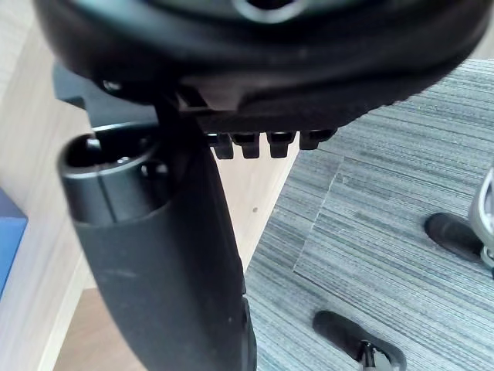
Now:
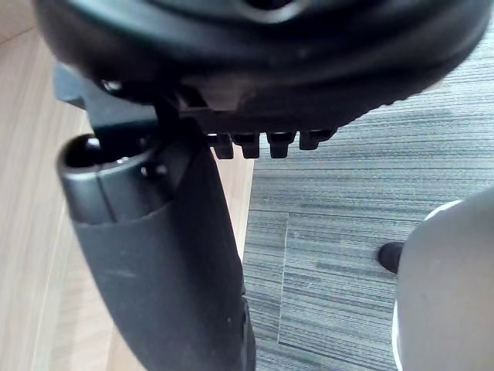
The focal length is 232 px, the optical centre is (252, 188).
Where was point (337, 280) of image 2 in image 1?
[372, 234]
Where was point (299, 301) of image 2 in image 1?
[325, 242]
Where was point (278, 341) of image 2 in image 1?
[293, 270]
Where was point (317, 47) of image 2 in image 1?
on the gripper
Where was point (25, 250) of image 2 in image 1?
hidden
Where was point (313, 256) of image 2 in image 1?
[355, 205]
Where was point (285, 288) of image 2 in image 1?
[315, 227]
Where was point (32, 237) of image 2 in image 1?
hidden
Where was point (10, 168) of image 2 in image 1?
out of view
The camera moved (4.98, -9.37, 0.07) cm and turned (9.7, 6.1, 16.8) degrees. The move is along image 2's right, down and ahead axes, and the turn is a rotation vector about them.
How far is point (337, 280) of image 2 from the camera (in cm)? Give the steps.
In image 1: (372, 234)
Lens distortion: small
With the camera's turn undone = (372, 234) rotated by (-9.7, -6.1, -16.8) degrees = (360, 239)
Disparity in y = 239 - 280 = -41 px
Pixels from centre = 239 - 188 = 51 px
Depth = (focal length × move down - pixels from centre × move ahead) / disparity = (232 × (-9.37) - 51 × 0.07) / (-41) = (-2173.84 - 3.57) / (-41) = -2177.41 / (-41) = 53.1 cm
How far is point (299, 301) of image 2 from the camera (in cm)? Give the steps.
In image 1: (325, 242)
Lens distortion: small
With the camera's turn undone = (325, 242) rotated by (-9.7, -6.1, -16.8) degrees = (320, 262)
Disparity in y = 262 - 301 = -39 px
Pixels from centre = 262 - 188 = 74 px
Depth = (focal length × move down - pixels from centre × move ahead) / disparity = (232 × (-9.37) - 74 × 0.07) / (-39) = (-2173.84 - 5.18) / (-39) = -2179.02 / (-39) = 55.9 cm
